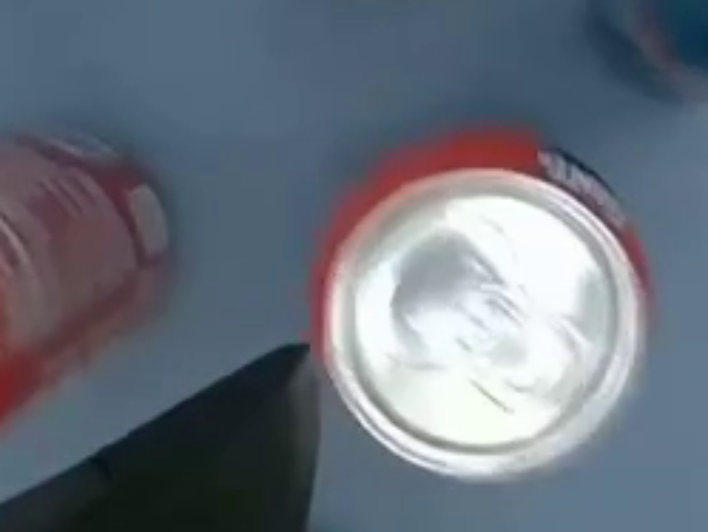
Prompt: Depth estimate for the surface at (x=129, y=27), please.
Response: ~26.9 cm

Prompt: Find the depth of the red can @ (x=484, y=317).
Response: ~15.5 cm

Prompt: Find the distance between the surface at (x=282, y=513) and the camera.
Response: ~9.8 cm

Prompt: Compute the depth of the surface at (x=166, y=516) in camera coordinates.
Response: ~7.7 cm

Prompt: Find the depth of the surface at (x=678, y=431).
Response: ~27.7 cm

Prompt: Which sits further from the lens, the surface at (x=365, y=331) or the surface at (x=231, y=271)?
Response: the surface at (x=231, y=271)

Prompt: depth from camera for the surface at (x=479, y=331)
Response: ~15.6 cm

Prompt: I want to know how far the surface at (x=129, y=27) is from the red can @ (x=484, y=317).
Response: ~16.0 cm

